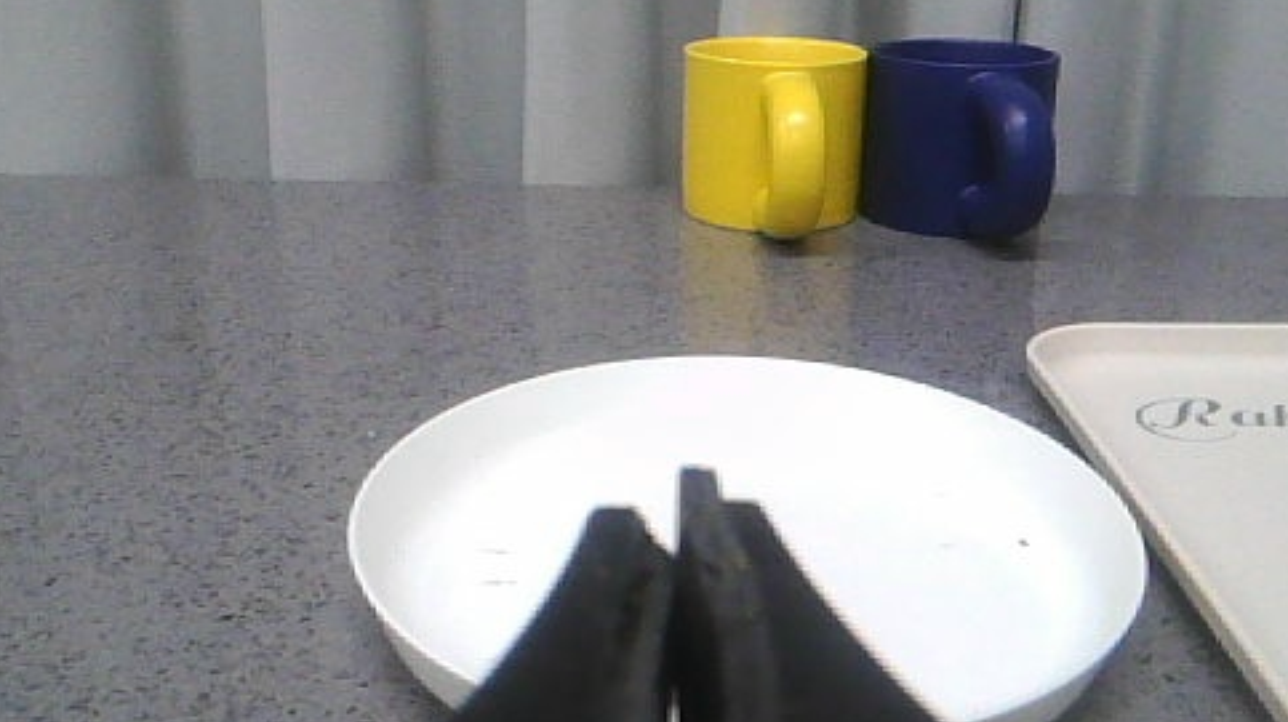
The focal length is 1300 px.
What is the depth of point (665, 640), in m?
0.107
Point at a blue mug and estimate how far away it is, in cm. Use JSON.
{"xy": [961, 145], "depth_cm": 59.6}
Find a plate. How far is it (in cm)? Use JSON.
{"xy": [966, 544], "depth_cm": 33.0}
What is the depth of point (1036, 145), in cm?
55.8
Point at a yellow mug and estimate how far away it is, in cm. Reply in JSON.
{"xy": [769, 99], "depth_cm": 57.8}
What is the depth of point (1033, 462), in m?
0.345
